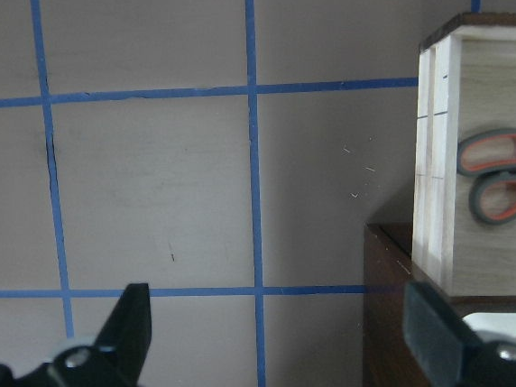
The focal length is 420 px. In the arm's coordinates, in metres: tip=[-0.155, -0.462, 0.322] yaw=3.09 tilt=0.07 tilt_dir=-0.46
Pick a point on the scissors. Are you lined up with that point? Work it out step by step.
Scissors: at (493, 156)
Where the gripper would land: (270, 198)
Gap right in the image ~ 0.191 m
Gap up in the image ~ 0.053 m
Image right, in the arm's axes = (cos(yaw), sin(yaw)) = (cos(3.09), sin(3.09)) = (-0.999, 0.052)
Image up, in the arm's axes = (-sin(yaw), cos(yaw)) = (-0.052, -0.999)
Move = gap right * image right + gap up * image up = 0.191 * (-0.999, 0.052) + 0.053 * (-0.052, -0.999) = (-0.194, -0.043) m
Goal = tip + move = (-0.155, -0.462) + (-0.194, -0.043) = (-0.349, -0.505) m
Distance to move = sqrt((-0.194)**2 + (-0.043)**2) = 0.199 m
Lined up (within 0.02 m)? 0.199 >= 0.02, so no
